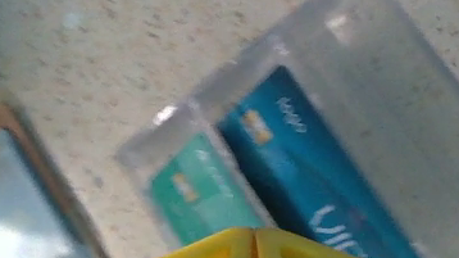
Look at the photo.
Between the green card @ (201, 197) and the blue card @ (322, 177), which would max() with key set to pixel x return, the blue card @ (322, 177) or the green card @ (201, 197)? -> the blue card
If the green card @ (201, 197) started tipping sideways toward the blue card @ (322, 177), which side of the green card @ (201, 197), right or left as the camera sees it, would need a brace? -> right
